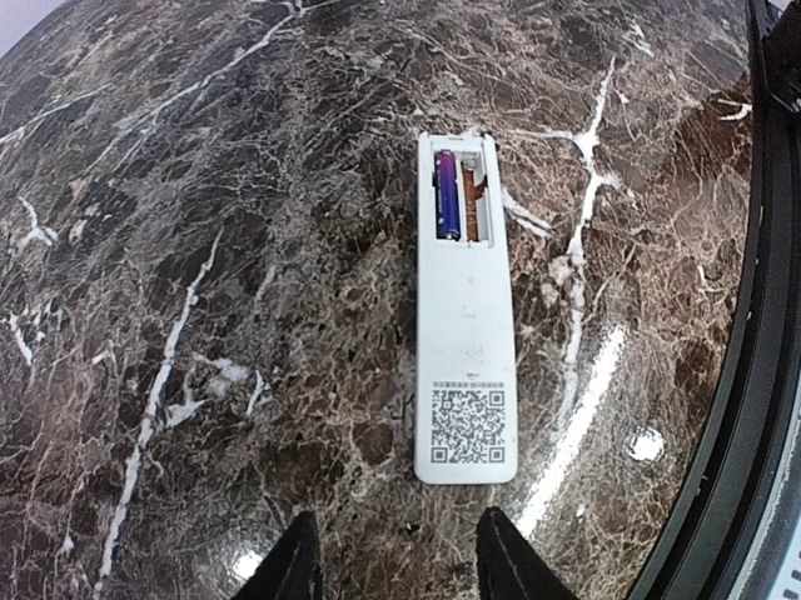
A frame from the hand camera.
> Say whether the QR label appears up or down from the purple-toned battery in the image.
down
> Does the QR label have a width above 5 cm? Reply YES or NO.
NO
